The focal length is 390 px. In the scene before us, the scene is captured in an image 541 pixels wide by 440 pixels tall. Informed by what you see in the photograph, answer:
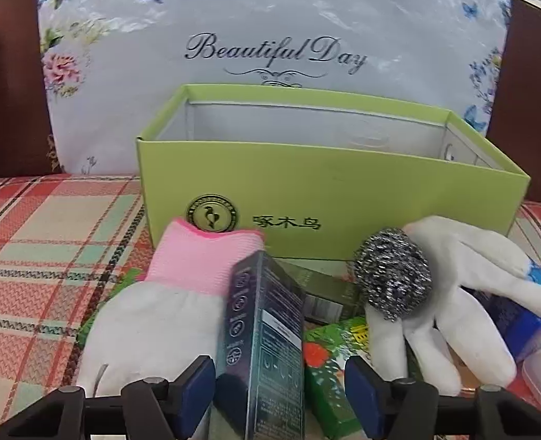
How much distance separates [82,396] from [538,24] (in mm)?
499

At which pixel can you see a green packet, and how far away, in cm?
(334, 381), 17.6 cm

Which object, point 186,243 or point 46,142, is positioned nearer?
point 186,243

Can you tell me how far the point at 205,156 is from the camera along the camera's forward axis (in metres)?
0.237

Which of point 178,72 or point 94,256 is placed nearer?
point 94,256

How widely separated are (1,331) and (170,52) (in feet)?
0.929

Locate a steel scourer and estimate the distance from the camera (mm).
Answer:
(392, 274), 194 mm

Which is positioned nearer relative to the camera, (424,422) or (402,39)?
(424,422)

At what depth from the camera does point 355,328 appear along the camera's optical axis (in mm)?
204

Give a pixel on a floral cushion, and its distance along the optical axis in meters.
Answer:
(277, 32), 0.339 meters

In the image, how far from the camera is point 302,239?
27.2cm

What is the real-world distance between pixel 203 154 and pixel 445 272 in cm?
15.9

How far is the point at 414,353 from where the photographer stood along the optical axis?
16.9 centimetres

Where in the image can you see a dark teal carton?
(263, 345)

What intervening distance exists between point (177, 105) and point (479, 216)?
0.262 m

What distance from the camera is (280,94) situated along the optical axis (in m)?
0.367

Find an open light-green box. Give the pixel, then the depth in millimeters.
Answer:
(329,193), 252 millimeters

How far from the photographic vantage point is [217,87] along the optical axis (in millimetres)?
363

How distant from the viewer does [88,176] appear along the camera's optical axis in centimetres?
38.9

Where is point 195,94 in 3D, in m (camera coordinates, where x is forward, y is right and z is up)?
(0.366, -0.074, 0.126)

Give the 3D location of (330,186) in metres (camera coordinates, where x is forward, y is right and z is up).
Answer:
(0.249, 0.039, 0.022)

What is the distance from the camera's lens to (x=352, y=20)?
33.3cm
